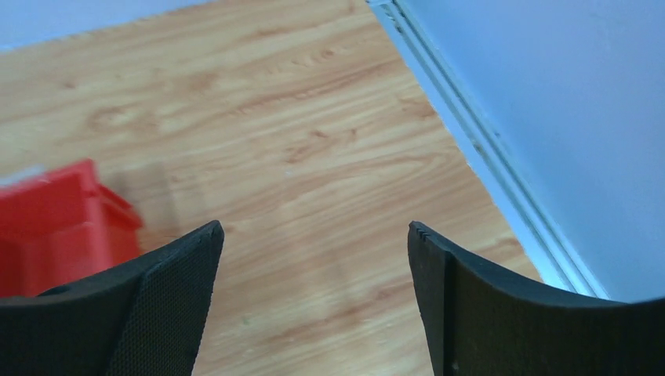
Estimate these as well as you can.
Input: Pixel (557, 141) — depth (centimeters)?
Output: That's 35.1 cm.
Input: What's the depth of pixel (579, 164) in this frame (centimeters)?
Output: 33.5 cm or so.
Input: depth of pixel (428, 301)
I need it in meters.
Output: I'd estimate 0.118 m.
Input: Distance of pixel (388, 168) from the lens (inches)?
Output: 14.2 in.
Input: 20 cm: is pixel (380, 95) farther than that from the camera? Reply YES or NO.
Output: YES
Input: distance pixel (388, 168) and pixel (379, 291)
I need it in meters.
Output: Around 0.129 m, point to point.
